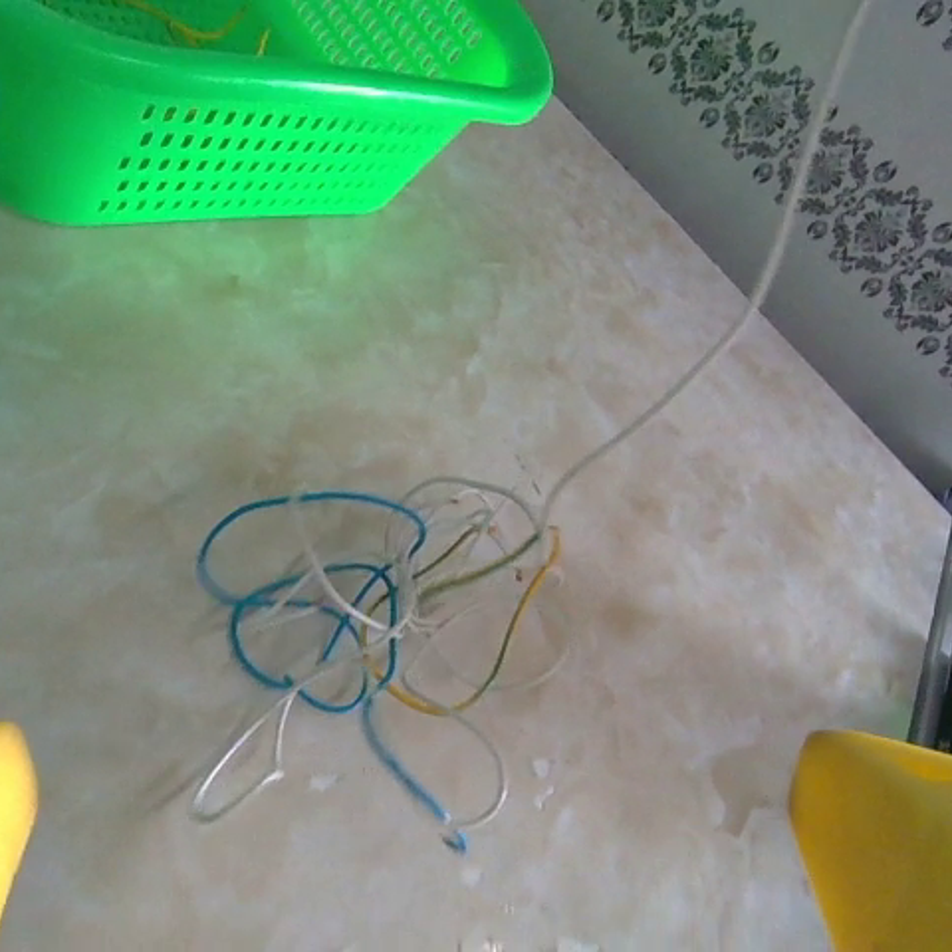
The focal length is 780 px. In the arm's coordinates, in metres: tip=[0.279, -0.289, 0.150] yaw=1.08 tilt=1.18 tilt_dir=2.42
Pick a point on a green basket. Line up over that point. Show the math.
Green basket: at (177, 74)
Spot straight below the gripper: (131, 920)
Error right in the image ≈ -0.056 m, after correcting for the viewing angle (in raw pixels, the point is right of the landing spot)
Error up in the image ≈ 0.182 m
Image right, in the arm's axes = (cos(yaw), sin(yaw)) = (cos(1.08), sin(1.08)) = (0.471, 0.882)
Image up, in the arm's axes = (-sin(yaw), cos(yaw)) = (-0.882, 0.471)
Move = error right × image right + error up × image up = -0.056 × (0.471, 0.882) + 0.182 × (-0.882, 0.471) = (-0.187, 0.036) m
Target = tip + move = (0.279, -0.289) + (-0.187, 0.036) = (0.092, -0.253) m
Length of the move = √((-0.187)² + 0.036²) = 0.190 m
Already lined up (within 0.02 m)? 0.190 ≥ 0.02, so no
